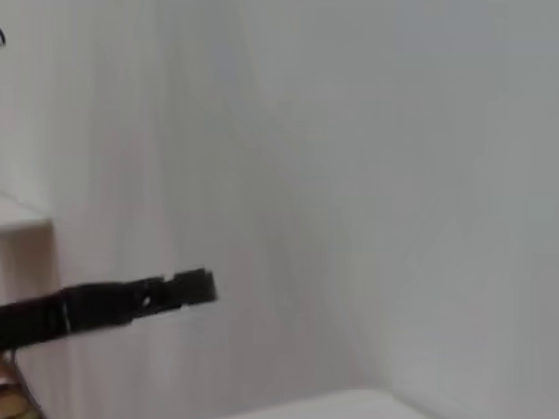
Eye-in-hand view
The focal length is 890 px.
[request] Which of the point at [130, 418] and the point at [308, 403] is at the front, depth-wise?
[reply] point at [308, 403]
[request] I'd like the distance from the camera to the point at [452, 200]. Answer in metres.
[reply] 0.76
[request] How far back from the lens is the point at [34, 196] (metres)?
[reply] 2.03
